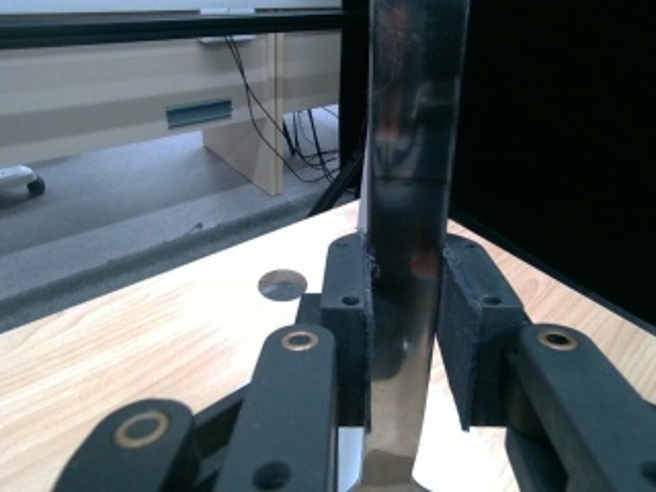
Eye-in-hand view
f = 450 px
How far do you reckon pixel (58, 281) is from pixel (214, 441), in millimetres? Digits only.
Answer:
1442
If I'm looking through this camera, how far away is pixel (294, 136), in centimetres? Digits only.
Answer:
186.5
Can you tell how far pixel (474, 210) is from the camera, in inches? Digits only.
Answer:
54.6
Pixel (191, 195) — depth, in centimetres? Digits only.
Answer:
171.6
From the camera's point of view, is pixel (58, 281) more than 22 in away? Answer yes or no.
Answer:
Yes
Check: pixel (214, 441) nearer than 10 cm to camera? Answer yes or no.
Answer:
Yes
